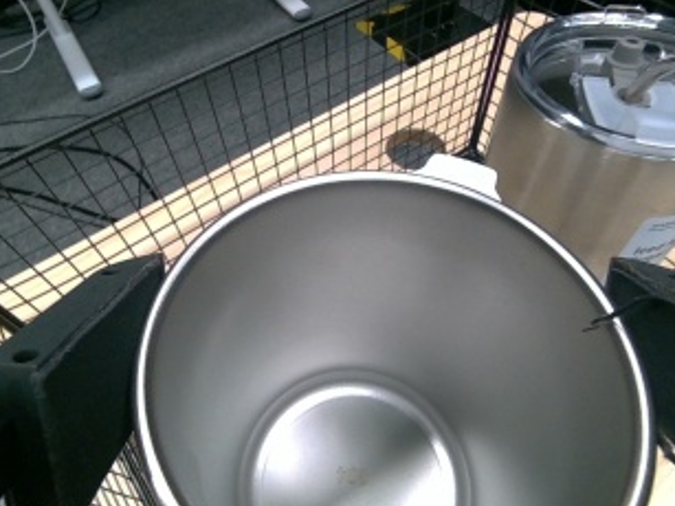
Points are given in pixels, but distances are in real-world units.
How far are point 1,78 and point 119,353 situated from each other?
1860mm

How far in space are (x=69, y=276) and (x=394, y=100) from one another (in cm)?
30.2

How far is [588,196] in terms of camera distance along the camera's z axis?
6.40 inches

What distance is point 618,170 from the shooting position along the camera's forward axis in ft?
0.49

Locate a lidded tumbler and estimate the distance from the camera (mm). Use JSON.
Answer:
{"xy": [636, 144], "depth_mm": 143}

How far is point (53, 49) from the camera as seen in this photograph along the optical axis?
1592 mm

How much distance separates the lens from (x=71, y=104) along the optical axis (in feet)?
4.68

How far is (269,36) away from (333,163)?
1.41 m

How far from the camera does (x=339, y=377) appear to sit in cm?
11.3

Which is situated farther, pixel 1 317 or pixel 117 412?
pixel 1 317

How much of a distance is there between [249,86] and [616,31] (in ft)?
4.53

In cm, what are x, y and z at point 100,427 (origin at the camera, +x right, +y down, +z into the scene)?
(-3.5, 2.5, 6.9)

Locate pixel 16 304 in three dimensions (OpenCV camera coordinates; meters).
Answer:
(-0.217, 0.035, 0.323)

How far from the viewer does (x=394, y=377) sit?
4.42 inches

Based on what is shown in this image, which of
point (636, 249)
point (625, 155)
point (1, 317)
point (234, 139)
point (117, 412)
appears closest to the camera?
point (117, 412)

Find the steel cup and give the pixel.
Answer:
(394, 353)

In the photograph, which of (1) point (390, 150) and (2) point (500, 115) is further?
(1) point (390, 150)

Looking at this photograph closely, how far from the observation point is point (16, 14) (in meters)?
1.66

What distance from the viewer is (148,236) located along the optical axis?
1.143 feet
